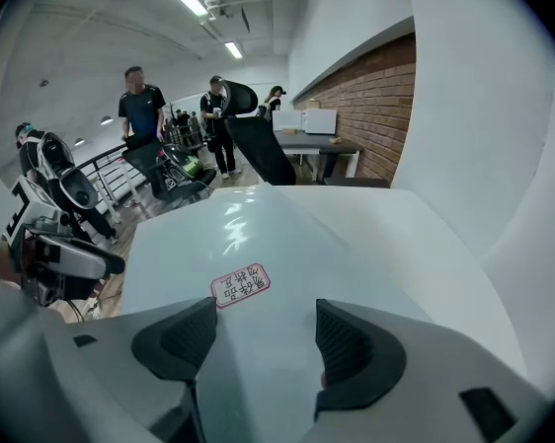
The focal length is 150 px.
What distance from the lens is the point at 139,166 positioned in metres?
1.005

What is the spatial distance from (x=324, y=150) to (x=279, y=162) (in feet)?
1.109

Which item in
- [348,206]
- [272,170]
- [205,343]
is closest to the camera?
[205,343]

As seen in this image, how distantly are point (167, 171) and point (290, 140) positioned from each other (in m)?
1.049

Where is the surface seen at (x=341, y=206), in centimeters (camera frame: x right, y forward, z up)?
(13.9, 31.3, 3.3)

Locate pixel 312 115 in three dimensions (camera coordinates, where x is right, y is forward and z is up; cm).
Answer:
(35.7, 130.0, 104.9)

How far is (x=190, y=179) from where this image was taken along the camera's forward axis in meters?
1.155

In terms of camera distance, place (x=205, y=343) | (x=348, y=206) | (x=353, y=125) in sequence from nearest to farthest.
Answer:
(x=205, y=343) → (x=348, y=206) → (x=353, y=125)

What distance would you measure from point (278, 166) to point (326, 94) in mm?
1568

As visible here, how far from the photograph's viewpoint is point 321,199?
33.4 centimetres

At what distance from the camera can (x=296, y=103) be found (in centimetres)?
347.7

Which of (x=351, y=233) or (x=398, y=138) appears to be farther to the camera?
(x=398, y=138)

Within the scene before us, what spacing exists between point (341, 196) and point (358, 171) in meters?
0.919

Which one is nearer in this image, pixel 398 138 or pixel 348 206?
pixel 348 206

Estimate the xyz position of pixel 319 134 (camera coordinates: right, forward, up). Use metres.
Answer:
(0.441, 1.412, 0.902)

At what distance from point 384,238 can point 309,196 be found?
18.0 centimetres

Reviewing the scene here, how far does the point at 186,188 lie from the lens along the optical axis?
44.66 inches

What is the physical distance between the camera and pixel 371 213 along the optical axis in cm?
29.4

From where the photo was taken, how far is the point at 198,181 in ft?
3.948

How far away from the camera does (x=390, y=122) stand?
0.642 meters

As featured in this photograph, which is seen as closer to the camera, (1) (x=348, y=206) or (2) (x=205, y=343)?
(2) (x=205, y=343)

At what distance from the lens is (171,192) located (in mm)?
1109

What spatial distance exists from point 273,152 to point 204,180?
802mm
